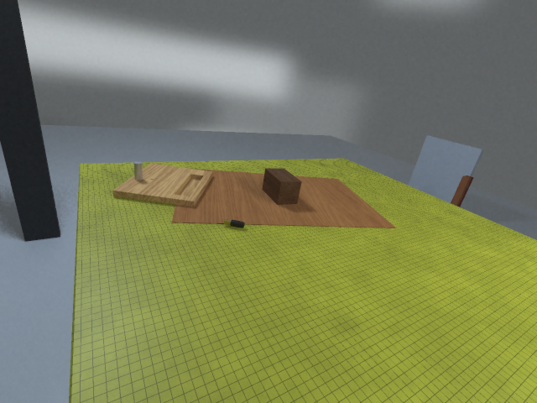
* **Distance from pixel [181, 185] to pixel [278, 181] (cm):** 20.9 cm
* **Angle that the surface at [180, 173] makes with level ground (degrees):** 0 degrees
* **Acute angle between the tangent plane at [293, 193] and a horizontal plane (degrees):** 90 degrees
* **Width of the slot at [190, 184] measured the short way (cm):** 3.0 cm
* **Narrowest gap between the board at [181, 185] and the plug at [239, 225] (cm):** 8.1 cm
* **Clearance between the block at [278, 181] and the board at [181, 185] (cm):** 12.8 cm
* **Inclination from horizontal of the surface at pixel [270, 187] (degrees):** 90 degrees
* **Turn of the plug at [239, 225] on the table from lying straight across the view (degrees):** 6 degrees
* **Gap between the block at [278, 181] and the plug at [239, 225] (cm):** 12.8 cm
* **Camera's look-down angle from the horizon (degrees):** 24 degrees
